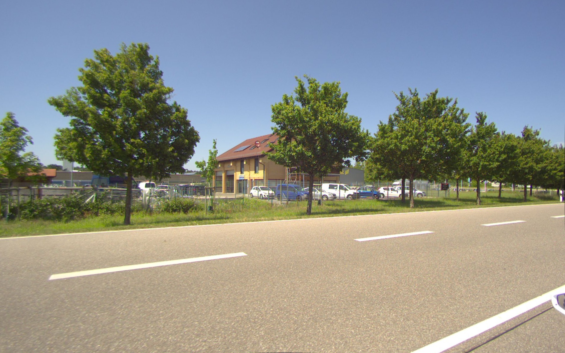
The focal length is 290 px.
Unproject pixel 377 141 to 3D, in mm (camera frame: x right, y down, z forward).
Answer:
(6981, -2667, 21816)

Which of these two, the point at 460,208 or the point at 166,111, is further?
the point at 460,208

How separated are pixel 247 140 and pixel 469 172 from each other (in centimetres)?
4041

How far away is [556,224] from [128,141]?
16101 millimetres

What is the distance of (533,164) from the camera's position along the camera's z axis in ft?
100

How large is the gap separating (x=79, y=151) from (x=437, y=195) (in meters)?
39.6

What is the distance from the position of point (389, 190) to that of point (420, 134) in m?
20.2

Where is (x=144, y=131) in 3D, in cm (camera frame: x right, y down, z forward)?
(-579, -188, 1200)

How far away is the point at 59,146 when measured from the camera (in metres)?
12.2

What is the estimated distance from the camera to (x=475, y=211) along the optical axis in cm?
1380

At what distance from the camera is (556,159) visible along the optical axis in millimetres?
31727

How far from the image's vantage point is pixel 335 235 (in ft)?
24.5

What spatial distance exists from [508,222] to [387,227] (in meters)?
5.11

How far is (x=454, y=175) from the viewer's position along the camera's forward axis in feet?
109

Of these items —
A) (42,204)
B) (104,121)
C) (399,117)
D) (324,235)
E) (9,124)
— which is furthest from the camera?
(399,117)

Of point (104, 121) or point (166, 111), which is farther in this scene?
point (166, 111)

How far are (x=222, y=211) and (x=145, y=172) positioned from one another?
8.18 m

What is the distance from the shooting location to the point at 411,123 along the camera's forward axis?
68.0 feet

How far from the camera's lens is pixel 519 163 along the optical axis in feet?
101

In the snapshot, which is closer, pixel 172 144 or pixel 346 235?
pixel 346 235

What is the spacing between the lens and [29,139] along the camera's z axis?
49.2ft

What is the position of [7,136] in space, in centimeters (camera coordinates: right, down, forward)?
(-1318, -192, 1378)

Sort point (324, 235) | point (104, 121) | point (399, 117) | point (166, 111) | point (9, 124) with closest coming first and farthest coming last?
point (324, 235) → point (104, 121) → point (166, 111) → point (9, 124) → point (399, 117)
